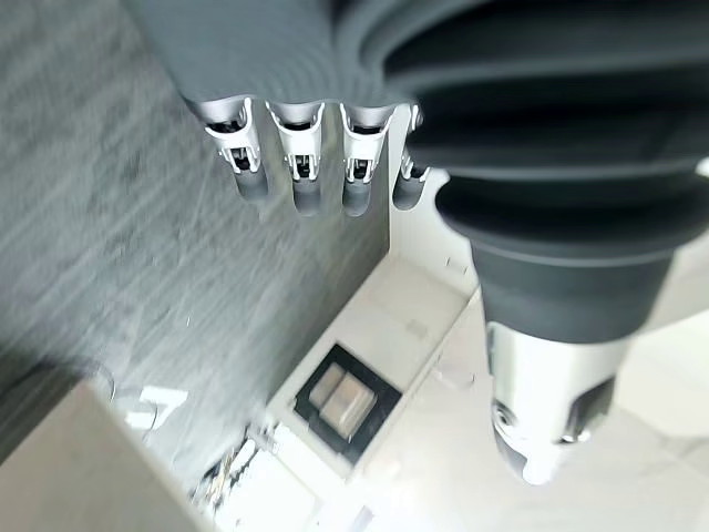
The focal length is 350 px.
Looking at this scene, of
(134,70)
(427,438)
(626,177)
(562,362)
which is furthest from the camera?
(427,438)

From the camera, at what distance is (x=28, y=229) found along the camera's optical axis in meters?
0.572

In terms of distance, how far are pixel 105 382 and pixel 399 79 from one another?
1.100 metres

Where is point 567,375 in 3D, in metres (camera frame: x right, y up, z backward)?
(0.062, -0.027, -0.104)

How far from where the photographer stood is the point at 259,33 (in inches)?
2.86

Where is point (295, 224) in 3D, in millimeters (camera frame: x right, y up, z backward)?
(-227, 209, -1176)

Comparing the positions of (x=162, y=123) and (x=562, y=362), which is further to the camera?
(x=162, y=123)

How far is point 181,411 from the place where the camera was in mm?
1254

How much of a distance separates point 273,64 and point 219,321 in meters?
1.158

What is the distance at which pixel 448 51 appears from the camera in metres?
0.063

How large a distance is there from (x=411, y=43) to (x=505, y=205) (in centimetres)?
3.9

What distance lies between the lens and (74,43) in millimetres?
487

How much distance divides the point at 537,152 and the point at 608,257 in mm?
27

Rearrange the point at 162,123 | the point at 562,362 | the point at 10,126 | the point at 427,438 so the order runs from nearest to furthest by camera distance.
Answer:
the point at 562,362 → the point at 10,126 → the point at 162,123 → the point at 427,438

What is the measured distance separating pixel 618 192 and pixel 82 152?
0.748 metres

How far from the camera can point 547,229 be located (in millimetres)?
75

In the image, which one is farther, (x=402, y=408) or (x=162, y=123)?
(x=402, y=408)

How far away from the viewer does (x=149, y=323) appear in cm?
90.1

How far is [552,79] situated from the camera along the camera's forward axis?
5.9 centimetres

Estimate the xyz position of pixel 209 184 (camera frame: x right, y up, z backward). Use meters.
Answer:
(-0.357, 0.238, -0.817)

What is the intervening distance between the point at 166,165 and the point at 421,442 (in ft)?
5.589

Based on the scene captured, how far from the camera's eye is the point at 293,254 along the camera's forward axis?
126.6cm

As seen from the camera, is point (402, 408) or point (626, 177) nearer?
point (626, 177)
